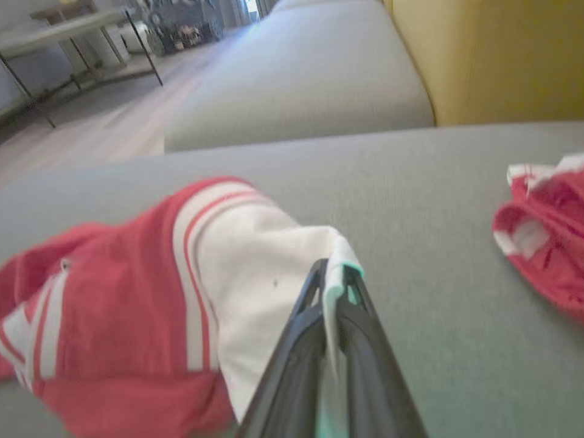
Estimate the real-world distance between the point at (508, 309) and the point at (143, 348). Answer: approximately 9 in
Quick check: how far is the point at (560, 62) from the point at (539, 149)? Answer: approximately 8 in
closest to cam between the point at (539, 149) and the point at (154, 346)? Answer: the point at (154, 346)
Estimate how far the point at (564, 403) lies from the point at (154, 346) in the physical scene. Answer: approximately 9 in
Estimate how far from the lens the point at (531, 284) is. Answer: approximately 7 in
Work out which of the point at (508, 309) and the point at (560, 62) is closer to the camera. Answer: the point at (508, 309)
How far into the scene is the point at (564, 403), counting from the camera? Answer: approximately 5 in
